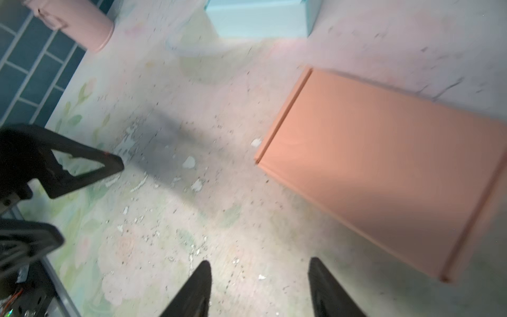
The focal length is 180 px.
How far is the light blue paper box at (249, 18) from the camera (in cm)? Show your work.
Real size: about 15.4 cm
Opposite edges: (209, 18), (316, 18)
Size in pixels = 316 - 209 = 107 px
Distance from the camera = focal length * real size / size in pixels = 180 * 15.4 / 107 = 25.9 cm
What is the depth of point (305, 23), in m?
0.22
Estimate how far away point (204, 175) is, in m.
0.23
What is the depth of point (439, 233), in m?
0.11
